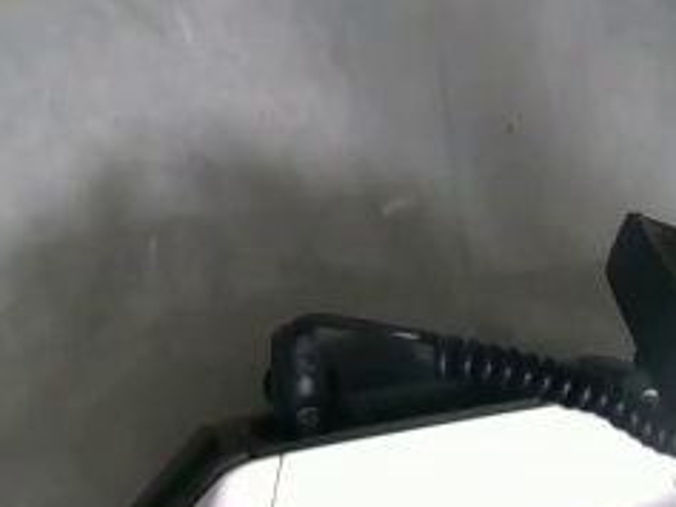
Question: camera distance: the gray floor at [149, 140] less than the surface at [349, 400]? (yes/no)
Answer: No

Question: Could you work out the distance between the gray floor at [149, 140] and the surface at [306, 27], in centimeters?
Answer: 13.2

Question: Give me the depth of the surface at [517, 32]. [centimeters]
Answer: 68.0

Question: For this image, determine the depth of the surface at [306, 27]. [centimeters]
Answer: 64.6

Question: Give the depth of the surface at [67, 69] relative to the camera. [centimeters]
Answer: 61.1

Question: what depth is the surface at [18, 44] at
[centimeters]
Answer: 60.1

Question: Give the depth of the surface at [551, 246] relative to the camera. [centimeters]
Answer: 71.8

